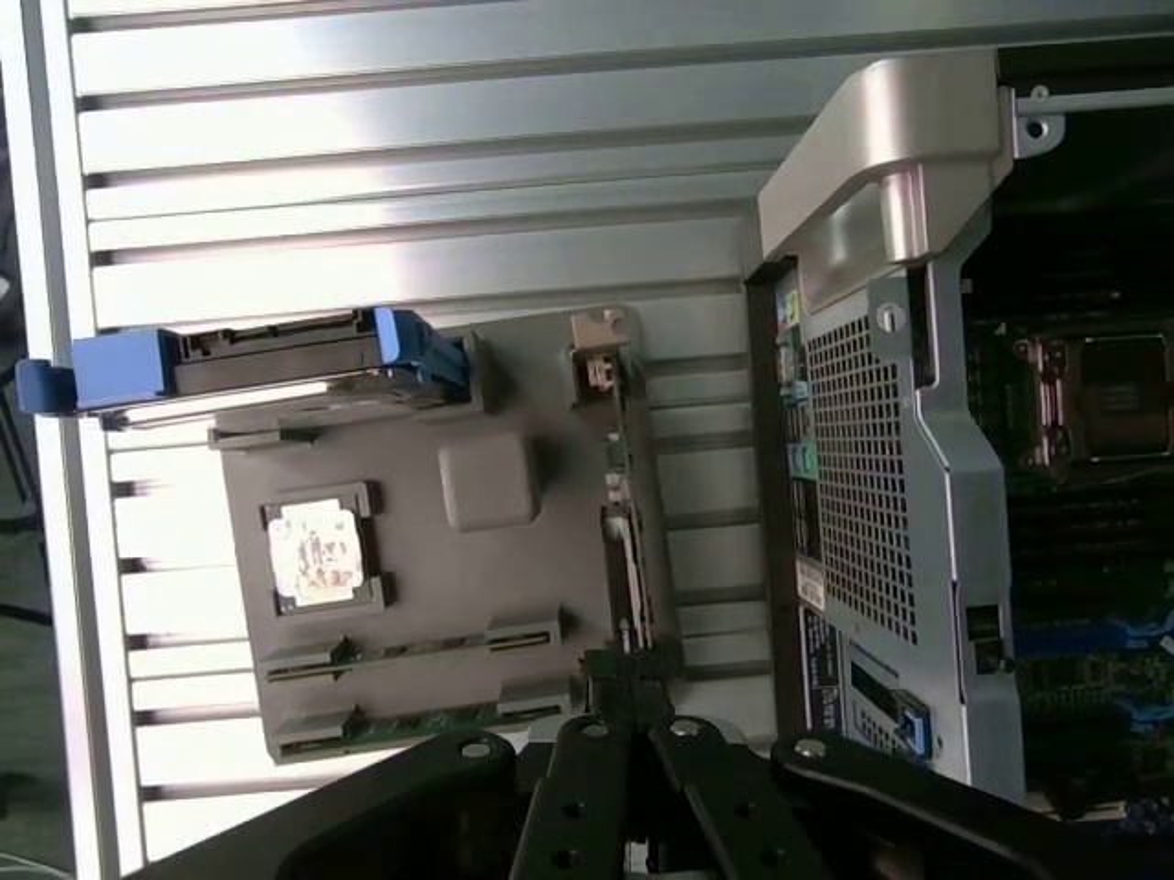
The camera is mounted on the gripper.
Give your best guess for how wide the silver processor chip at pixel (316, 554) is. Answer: approximately 4.3 cm
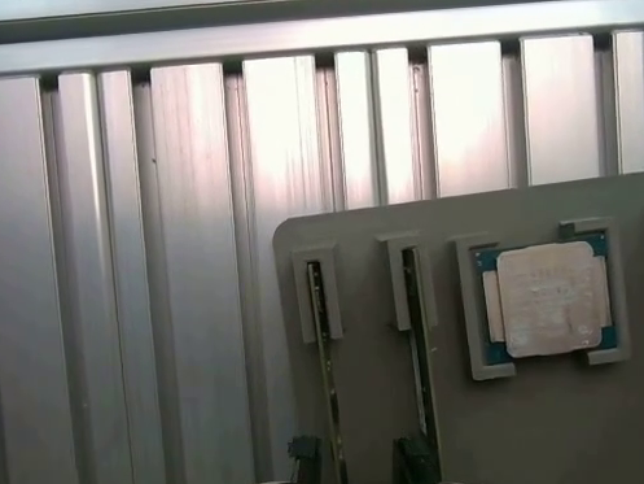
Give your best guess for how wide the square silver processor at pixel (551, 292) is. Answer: approximately 4.7 cm
